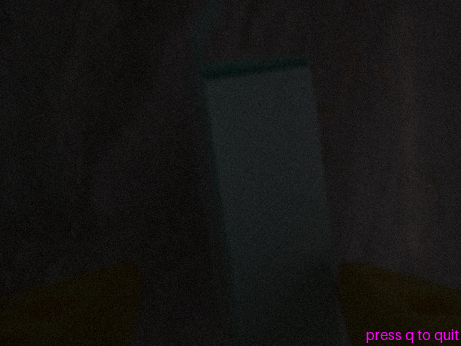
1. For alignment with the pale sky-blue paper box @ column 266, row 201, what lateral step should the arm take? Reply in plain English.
From here, 1 cm right.
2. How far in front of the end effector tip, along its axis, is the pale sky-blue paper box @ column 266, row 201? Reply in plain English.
The pale sky-blue paper box @ column 266, row 201: 1 cm.
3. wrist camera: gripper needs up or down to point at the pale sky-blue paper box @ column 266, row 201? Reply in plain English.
Shift up, then it points at the pale sky-blue paper box @ column 266, row 201.
